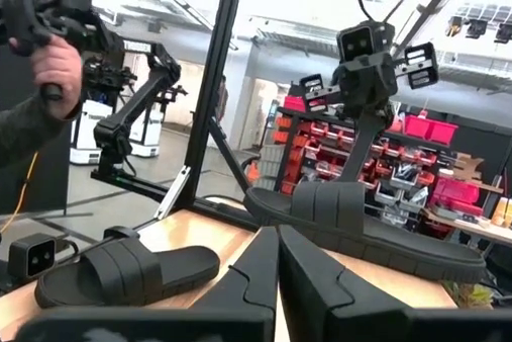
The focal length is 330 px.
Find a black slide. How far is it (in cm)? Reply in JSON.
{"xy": [122, 274], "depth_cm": 39.2}
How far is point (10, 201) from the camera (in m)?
2.226
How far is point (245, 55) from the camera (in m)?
5.028
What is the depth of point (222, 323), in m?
0.034
